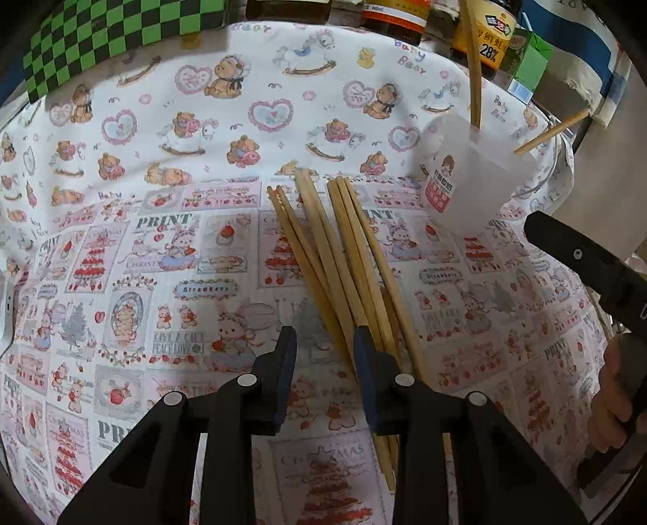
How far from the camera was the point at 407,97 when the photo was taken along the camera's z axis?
17.4cm

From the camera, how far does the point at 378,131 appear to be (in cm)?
20.4

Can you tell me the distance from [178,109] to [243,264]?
137 millimetres

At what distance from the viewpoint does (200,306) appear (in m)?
0.141

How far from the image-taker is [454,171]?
176mm

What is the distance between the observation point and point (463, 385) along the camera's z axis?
0.436ft

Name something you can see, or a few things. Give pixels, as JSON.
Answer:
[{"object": "green checkered box", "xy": [121, 28]}]

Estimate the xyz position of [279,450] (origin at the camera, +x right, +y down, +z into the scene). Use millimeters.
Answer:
(-22, 92, 101)

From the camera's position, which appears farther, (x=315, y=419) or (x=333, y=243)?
(x=333, y=243)

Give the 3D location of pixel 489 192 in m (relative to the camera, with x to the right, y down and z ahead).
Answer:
(0.139, -0.065, 0.165)

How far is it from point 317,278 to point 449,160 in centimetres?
15.0

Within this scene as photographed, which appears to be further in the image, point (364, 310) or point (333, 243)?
point (333, 243)

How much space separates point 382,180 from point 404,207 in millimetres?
44

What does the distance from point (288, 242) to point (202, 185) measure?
108 millimetres

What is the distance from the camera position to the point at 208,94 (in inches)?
5.47

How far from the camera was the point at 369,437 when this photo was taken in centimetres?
11.1

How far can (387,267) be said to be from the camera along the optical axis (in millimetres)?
175

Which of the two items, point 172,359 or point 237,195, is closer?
point 172,359
